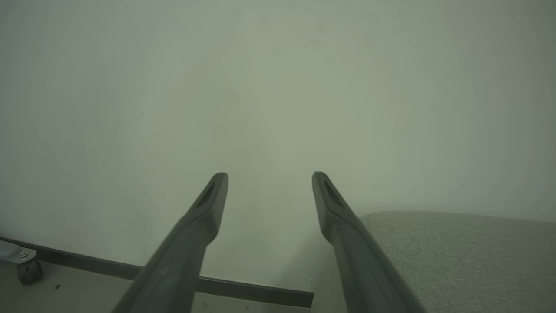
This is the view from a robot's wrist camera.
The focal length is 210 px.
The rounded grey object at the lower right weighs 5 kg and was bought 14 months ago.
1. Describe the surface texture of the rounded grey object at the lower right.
Finely speckled, like woven fabric
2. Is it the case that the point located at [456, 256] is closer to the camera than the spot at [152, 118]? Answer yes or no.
yes
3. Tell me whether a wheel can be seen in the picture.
Yes, there is a small dark wheel at the lower left.
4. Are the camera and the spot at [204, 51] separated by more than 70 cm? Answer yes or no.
no
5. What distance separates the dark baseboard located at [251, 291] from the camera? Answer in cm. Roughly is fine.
49 cm
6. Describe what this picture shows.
Two gripper fingers point toward a plain pale wall with a dark strip along its base, with a caster wheel at the lower left and a rounded, speckled grey object at the lower right.
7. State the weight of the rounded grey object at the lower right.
The rounded grey object weighs 5 kg.
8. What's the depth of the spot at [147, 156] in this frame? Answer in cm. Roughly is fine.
39 cm
